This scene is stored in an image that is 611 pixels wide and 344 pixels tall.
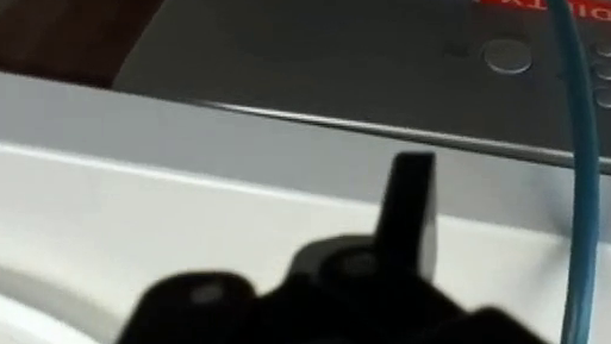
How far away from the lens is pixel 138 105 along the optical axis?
32.6 cm

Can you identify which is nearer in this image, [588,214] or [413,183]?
[413,183]

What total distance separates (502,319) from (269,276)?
225 millimetres

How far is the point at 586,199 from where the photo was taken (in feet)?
0.92

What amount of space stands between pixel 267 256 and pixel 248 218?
0.68 inches

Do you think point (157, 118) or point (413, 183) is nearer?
point (413, 183)

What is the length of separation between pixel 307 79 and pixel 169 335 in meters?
0.23

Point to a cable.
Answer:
[579, 97]

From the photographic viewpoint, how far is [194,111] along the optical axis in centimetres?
32.4

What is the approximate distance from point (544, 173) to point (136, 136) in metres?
0.14

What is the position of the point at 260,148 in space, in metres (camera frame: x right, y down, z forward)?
(-0.015, -0.008, 0.312)

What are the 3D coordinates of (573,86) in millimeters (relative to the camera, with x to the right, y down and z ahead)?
(99, -32, 313)

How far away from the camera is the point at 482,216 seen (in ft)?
0.95

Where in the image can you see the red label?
[602,8]

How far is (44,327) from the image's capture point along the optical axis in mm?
344

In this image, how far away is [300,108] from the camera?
0.32 m

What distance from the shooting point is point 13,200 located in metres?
0.33

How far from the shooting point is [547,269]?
0.953 feet
